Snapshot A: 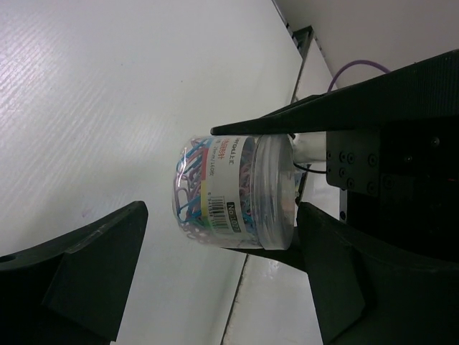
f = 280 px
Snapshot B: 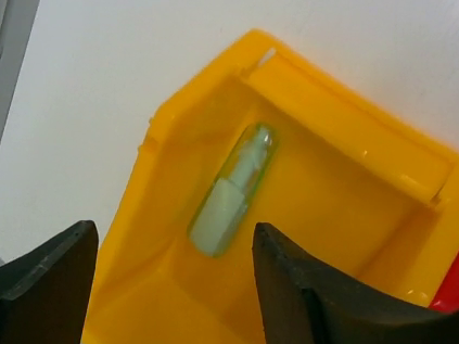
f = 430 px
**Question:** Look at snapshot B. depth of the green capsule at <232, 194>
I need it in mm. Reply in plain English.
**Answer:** The green capsule at <232, 194> appears at a camera distance of 235mm.

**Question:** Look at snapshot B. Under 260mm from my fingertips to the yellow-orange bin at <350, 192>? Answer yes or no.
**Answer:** yes

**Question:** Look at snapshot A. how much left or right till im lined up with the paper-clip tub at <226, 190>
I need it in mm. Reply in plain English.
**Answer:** The lateral shift required before the jaws line up with the paper-clip tub at <226, 190> is 4mm right.

